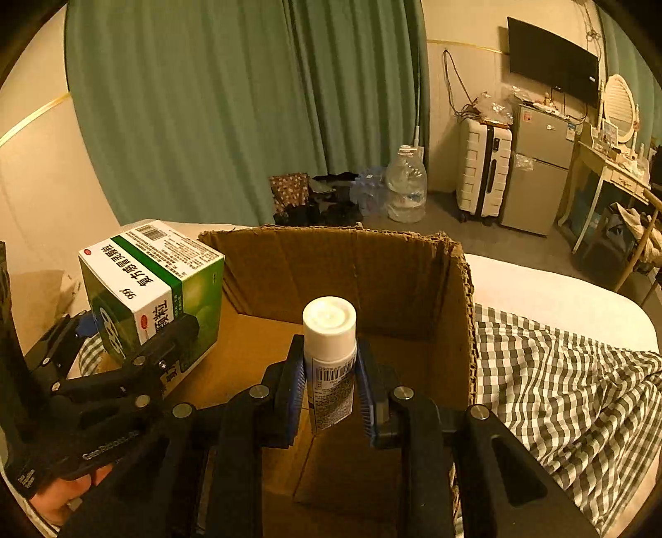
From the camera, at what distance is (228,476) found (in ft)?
0.141

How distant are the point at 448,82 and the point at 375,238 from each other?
1738 mm

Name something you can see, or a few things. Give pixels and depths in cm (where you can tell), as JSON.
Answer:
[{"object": "small fridge", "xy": [538, 166]}, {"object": "carton", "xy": [331, 265], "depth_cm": 23.0}, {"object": "white spray bottle", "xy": [330, 331], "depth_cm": 9.2}, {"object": "grey checked cloth", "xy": [559, 373]}, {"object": "water jug", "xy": [406, 186]}, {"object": "white suitcase", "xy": [482, 170], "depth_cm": 115.8}]

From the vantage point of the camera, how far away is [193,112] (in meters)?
0.835

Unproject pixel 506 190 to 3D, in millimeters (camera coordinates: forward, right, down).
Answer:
(1188, 1044, -520)

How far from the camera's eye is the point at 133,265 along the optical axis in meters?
0.114

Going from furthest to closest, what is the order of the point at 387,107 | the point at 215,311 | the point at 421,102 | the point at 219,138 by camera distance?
the point at 387,107, the point at 421,102, the point at 219,138, the point at 215,311

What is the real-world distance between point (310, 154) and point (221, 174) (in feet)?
3.222

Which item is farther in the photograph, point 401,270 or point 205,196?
point 205,196

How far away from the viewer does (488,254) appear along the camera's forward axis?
1.226 m

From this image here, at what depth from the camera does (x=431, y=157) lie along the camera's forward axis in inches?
63.37

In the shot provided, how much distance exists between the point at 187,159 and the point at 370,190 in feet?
3.413

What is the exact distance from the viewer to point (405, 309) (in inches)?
9.33

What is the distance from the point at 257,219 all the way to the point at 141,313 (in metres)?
1.459

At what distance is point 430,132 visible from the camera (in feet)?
4.856

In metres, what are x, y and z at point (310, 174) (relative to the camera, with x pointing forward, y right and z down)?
(1.985, -0.166, -0.856)

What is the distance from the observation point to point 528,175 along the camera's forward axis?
1.033 m

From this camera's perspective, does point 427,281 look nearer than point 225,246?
Yes
